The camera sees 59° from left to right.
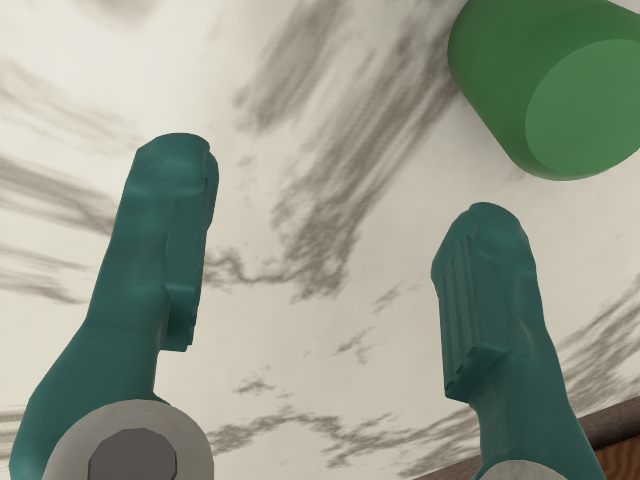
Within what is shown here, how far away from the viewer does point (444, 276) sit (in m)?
0.122

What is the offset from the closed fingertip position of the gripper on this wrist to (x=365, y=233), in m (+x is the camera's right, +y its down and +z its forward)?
(0.016, 0.003, 0.102)

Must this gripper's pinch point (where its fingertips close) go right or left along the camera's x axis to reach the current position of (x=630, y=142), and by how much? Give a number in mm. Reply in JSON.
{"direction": "right", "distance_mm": 75}

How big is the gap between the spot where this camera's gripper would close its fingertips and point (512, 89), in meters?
0.055

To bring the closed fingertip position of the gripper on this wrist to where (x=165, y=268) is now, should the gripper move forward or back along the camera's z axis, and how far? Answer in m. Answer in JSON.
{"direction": "back", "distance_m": 0.036}

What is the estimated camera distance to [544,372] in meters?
0.092

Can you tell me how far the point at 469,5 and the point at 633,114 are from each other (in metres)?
0.064

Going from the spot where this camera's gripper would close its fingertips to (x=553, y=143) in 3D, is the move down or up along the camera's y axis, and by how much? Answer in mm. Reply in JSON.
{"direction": "up", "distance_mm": 18}

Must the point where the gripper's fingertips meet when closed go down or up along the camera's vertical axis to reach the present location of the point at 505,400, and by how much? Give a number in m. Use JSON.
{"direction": "down", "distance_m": 0.031}

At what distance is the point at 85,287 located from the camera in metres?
0.233

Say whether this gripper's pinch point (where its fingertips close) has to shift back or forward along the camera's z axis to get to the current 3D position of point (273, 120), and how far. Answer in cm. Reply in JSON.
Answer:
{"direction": "forward", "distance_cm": 7.3}

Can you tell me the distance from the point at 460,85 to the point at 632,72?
5.6cm

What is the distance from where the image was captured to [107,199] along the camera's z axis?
21.1 cm

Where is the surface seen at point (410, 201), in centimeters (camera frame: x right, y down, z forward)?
(3.5, -1.5, 21.7)

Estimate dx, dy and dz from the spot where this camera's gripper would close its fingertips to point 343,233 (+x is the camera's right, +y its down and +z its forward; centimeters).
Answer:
(0.7, 0.3, 10.1)

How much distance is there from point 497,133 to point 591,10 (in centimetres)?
3.4

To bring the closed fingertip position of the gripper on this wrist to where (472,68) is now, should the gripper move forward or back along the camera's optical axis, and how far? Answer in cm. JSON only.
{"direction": "forward", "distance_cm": 3.6}

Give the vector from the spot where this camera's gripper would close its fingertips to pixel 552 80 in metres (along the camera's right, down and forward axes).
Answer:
(0.051, -0.031, 0.008)

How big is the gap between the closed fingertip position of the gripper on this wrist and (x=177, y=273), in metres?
0.045

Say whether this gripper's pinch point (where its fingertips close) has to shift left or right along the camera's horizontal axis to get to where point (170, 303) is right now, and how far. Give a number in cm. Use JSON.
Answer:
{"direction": "left", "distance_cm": 2.6}
